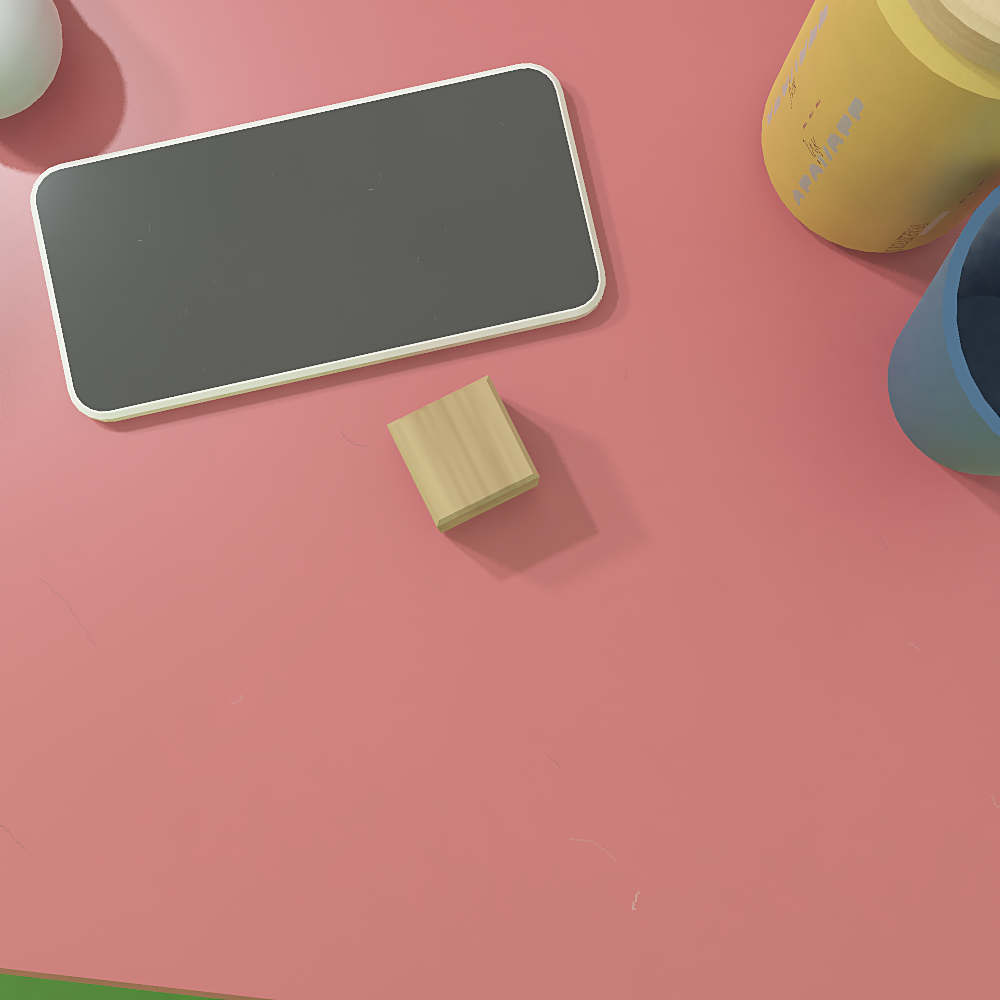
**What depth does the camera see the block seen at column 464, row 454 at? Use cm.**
40.4 cm.

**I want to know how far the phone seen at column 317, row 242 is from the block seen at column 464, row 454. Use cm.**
7.6 cm.

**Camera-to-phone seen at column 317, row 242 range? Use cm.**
43.0 cm.

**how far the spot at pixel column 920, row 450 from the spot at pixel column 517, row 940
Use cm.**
17.4 cm.

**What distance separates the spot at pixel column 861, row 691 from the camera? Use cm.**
42.8 cm.

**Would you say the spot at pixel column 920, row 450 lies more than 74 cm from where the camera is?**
No.

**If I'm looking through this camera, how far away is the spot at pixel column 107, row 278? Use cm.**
43.0 cm.

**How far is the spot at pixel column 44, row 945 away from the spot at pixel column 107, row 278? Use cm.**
18.2 cm.

